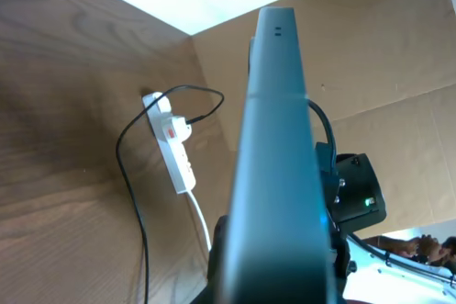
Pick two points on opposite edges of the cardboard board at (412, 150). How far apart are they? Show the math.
Physical size: about 39.1 cm
Opposite edges: (401, 101), (430, 224)
Size in the image = sqrt((430 - 401)^2 + (224 - 101)^2) = 126 px
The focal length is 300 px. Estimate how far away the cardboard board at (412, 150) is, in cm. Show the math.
Depth = focal length * physical size / size in the image = 300 * 39.1 / 126 = 93.1 cm
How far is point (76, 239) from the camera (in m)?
0.345
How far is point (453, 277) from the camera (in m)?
0.366
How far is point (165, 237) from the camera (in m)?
0.518
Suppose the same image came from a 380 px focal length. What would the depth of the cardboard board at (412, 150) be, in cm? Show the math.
Depth = focal length * physical size / size in the image = 380 * 39.1 / 126 = 117.9 cm
